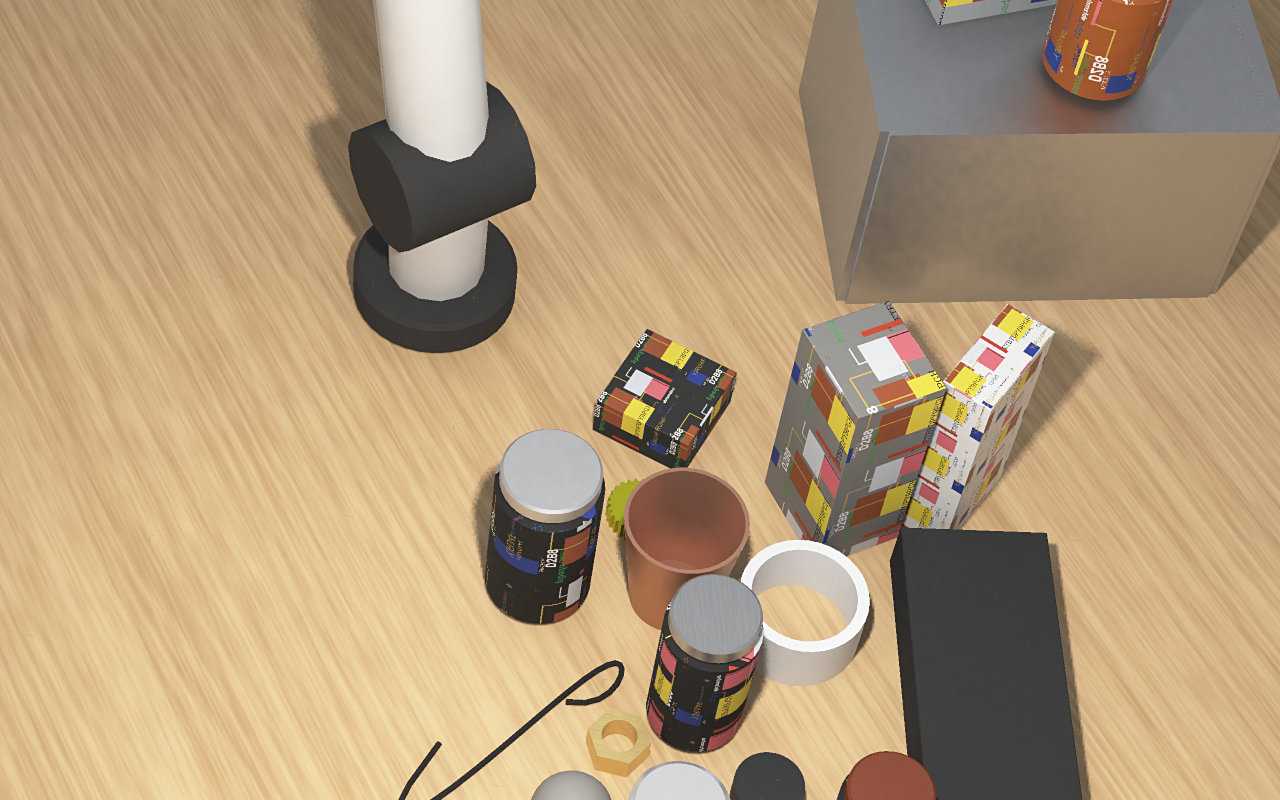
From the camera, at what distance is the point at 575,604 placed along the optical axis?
189.3 cm

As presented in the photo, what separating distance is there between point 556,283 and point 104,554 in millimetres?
417

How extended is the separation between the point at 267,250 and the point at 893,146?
495mm

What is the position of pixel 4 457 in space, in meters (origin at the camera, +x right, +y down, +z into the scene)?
(-0.461, 0.042, 1.936)

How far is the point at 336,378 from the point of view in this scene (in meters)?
2.007

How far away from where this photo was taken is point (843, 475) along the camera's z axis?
1854 millimetres

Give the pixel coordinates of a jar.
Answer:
[705, 662]

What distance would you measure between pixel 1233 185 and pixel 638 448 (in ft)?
1.624

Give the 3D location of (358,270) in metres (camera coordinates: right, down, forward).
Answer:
(-0.214, -0.098, 2.026)

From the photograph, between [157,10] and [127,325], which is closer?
[127,325]

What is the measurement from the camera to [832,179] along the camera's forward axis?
6.900 feet

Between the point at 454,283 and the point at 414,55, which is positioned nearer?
the point at 414,55

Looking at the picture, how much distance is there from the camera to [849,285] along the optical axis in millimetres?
2084

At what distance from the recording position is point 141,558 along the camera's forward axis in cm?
189.8

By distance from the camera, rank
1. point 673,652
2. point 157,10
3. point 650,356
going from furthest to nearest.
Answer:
point 157,10 → point 650,356 → point 673,652

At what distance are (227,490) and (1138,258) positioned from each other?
72.8 cm

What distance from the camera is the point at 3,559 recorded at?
1.886 m

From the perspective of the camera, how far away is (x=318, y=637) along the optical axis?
1875mm
